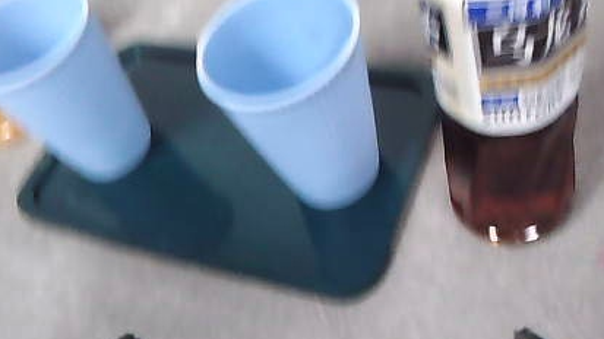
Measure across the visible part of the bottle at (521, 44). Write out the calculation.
True span ~ 5.5 cm
Endpoints: (429, 44), (582, 44)
Apparent span = 582 - 429 = 153 px
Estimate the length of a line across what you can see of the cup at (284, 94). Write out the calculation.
True span ~ 7.5 cm
Endpoints: (216, 104), (367, 83)
Apparent span = sqrt((367 - 216)**2 + (104 - 83)**2) = 152 px
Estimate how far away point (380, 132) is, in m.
0.41
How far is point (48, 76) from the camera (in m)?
0.36
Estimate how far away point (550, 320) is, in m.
0.32
